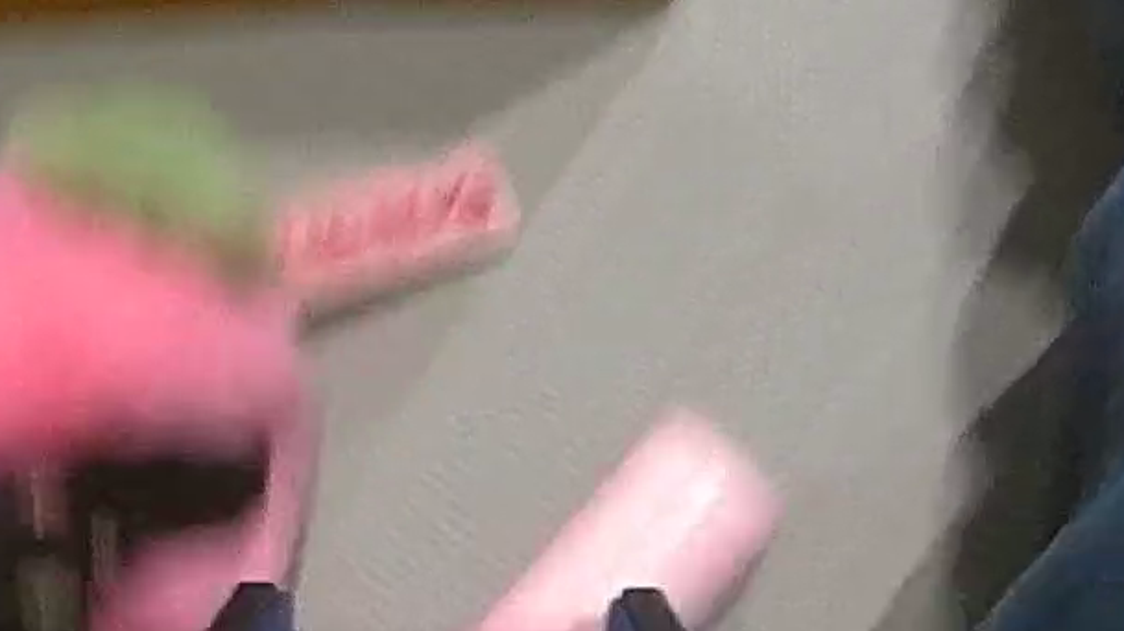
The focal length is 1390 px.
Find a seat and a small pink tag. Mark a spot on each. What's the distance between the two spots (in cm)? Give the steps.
Seat: pixel (846, 155), depth: about 24.7 cm
Small pink tag: pixel (394, 222), depth: about 25.8 cm
Offset in the image plane: about 8.4 cm
Depth offset = 25.8 - 24.7 = 1.1 cm
Distance = sqrt(offset in the image plane^2 + depth offset^2) = sqrt(8.4^2 + 1.1^2) = 8.5 cm
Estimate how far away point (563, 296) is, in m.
0.248
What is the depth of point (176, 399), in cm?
18.7
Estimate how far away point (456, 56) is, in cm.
27.5
